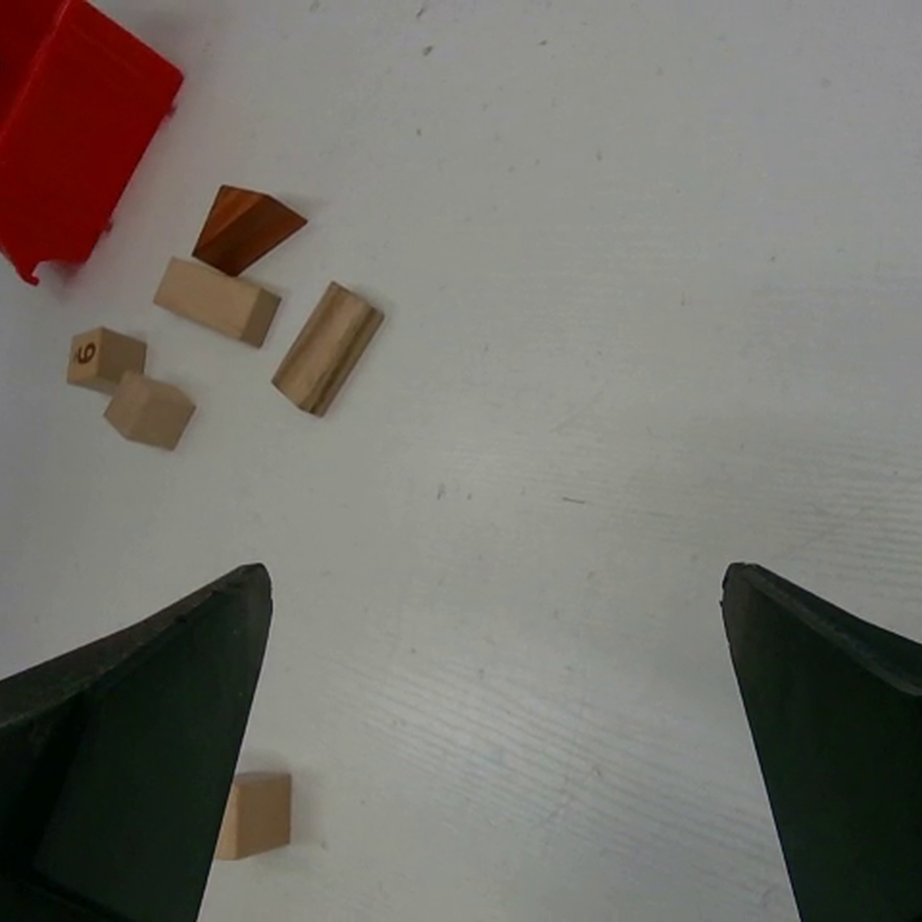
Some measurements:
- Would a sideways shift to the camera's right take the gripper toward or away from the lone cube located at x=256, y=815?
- away from
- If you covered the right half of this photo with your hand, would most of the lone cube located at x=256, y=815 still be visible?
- yes
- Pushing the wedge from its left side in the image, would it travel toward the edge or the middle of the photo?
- the middle
